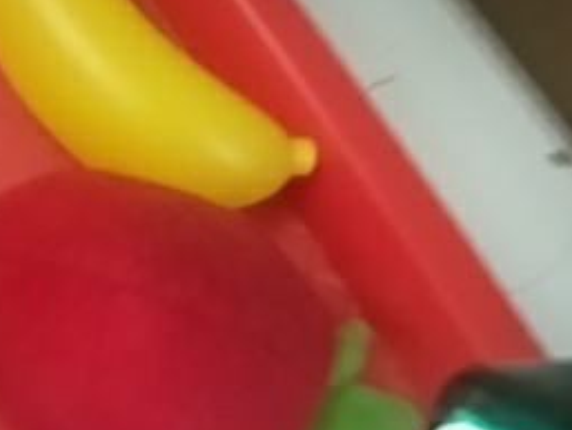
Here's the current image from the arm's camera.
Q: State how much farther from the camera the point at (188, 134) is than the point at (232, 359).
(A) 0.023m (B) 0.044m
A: A
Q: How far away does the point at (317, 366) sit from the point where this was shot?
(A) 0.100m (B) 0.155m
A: A
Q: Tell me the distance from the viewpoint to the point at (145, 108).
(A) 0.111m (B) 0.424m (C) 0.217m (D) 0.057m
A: A
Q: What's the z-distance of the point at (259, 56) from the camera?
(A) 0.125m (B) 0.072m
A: A
